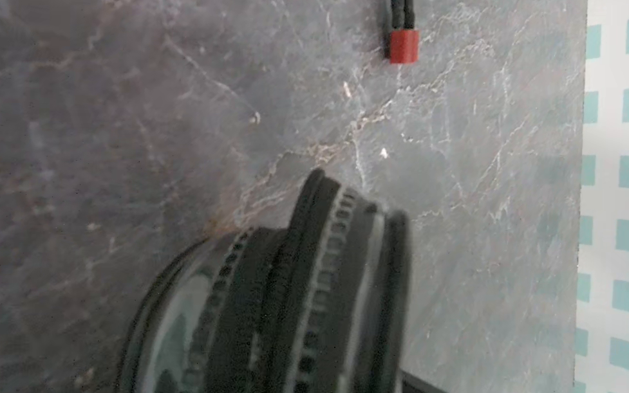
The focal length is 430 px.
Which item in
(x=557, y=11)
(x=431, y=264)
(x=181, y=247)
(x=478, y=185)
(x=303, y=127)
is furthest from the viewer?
(x=557, y=11)

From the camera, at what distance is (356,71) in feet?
0.474

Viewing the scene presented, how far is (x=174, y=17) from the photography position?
0.091m

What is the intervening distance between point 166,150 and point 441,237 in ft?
0.473

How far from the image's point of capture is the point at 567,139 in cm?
37.9

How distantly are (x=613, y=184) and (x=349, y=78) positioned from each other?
0.430 metres

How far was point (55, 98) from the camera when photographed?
74 mm

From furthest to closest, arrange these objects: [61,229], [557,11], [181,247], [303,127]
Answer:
[557,11] → [303,127] → [181,247] → [61,229]

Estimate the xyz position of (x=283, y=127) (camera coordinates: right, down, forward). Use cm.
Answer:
(-0.9, -1.8, 12.0)

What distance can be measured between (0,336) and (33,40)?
1.89 inches

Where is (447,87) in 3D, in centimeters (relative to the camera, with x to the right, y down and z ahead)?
(5.8, -4.6, 19.8)

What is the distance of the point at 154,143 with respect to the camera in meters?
0.090

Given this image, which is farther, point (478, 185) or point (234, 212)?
point (478, 185)

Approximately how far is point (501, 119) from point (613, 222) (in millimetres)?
297

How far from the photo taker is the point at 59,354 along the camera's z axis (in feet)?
0.255

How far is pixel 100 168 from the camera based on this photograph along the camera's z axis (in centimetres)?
8.1

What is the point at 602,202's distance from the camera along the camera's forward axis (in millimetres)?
468

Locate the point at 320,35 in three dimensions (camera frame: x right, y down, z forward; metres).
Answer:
(0.001, -0.045, 0.129)

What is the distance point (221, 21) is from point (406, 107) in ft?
0.298

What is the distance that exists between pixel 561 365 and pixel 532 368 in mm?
103

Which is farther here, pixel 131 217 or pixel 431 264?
pixel 431 264

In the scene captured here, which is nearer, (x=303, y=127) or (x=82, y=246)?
(x=82, y=246)

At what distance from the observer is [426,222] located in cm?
19.0
